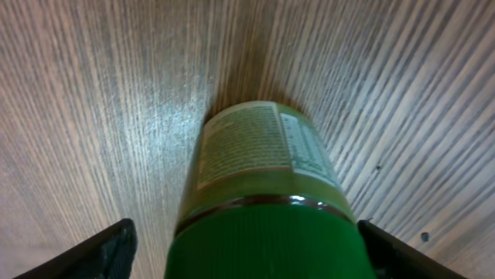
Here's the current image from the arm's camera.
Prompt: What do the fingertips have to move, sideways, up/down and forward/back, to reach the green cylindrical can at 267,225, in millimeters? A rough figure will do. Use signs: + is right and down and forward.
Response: (6, -25, -23)

